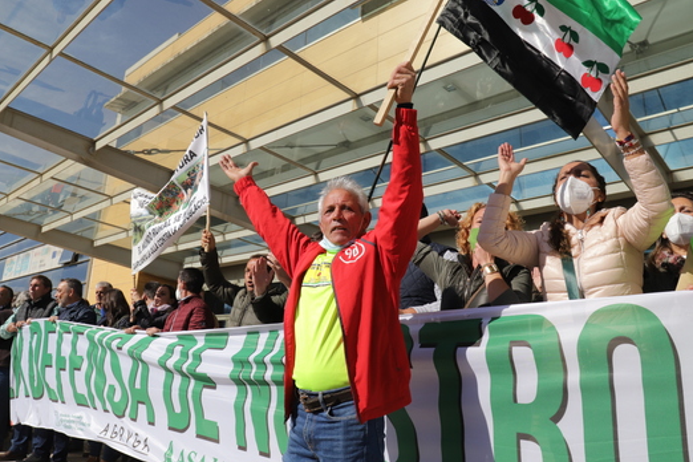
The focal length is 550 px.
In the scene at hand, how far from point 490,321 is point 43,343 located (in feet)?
14.7

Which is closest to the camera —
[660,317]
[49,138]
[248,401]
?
[660,317]

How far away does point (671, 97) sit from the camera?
7378 millimetres

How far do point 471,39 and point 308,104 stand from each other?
592 cm

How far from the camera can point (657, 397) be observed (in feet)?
5.94

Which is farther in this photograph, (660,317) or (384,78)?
(384,78)

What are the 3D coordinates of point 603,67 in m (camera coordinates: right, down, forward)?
(1.21, -0.77, 2.57)

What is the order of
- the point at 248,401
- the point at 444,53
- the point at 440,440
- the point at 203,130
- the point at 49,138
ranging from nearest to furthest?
the point at 440,440
the point at 248,401
the point at 203,130
the point at 444,53
the point at 49,138

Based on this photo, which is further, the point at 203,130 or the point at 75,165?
the point at 75,165

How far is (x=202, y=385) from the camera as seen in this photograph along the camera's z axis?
3.43 m

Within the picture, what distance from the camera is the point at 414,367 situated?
95.8 inches

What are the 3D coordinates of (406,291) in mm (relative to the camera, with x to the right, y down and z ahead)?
(358, 358, 3260)

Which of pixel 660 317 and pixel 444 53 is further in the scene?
pixel 444 53

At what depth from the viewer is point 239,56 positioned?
723cm

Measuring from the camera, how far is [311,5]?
642 cm

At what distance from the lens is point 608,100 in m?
6.84

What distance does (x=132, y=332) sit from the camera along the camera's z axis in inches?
165

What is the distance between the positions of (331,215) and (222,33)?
5554 millimetres

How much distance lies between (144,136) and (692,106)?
851cm

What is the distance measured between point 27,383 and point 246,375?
3.33 metres

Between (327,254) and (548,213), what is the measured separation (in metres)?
9.56

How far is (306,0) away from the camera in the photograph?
6383mm

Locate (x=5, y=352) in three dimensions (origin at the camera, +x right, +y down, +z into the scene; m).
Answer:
(-3.51, 1.25, 5.64)
